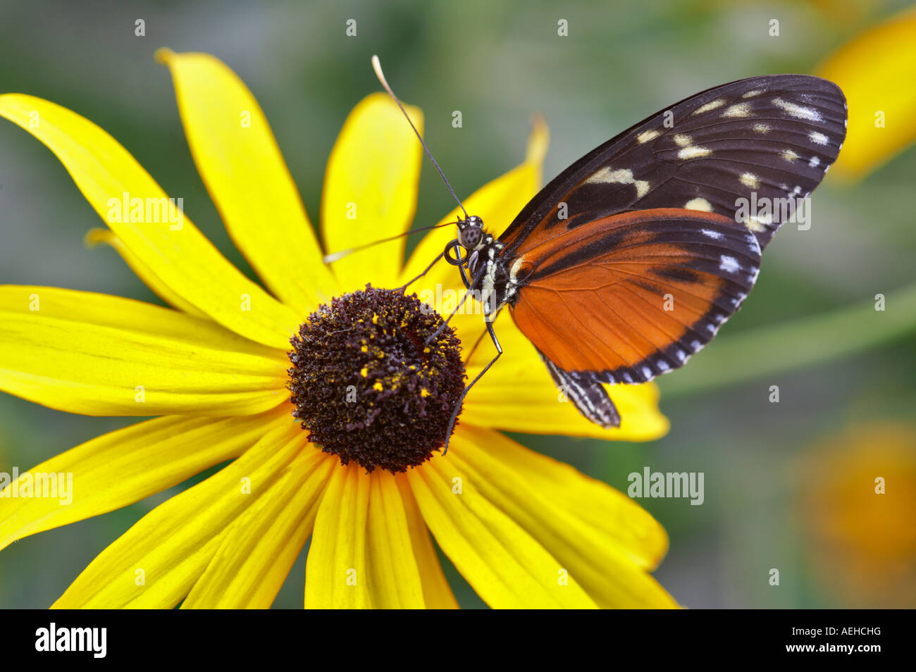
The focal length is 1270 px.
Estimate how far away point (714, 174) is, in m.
0.14
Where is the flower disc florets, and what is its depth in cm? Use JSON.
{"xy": [375, 378], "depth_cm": 13.2}
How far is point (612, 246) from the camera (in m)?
0.14
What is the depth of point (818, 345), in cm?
17.3
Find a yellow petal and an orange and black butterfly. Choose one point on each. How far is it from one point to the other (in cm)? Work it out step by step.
Yellow petal: at (248, 179), depth ≈ 14.7 cm
Orange and black butterfly: at (655, 232), depth ≈ 14.2 cm
Difference across the image ≈ 4.7 cm
Depth difference = 14.7 - 14.2 = 0.5 cm
Distance = √(difference across the image² + depth difference²) = √(4.7² + 0.5²) = 4.7 cm
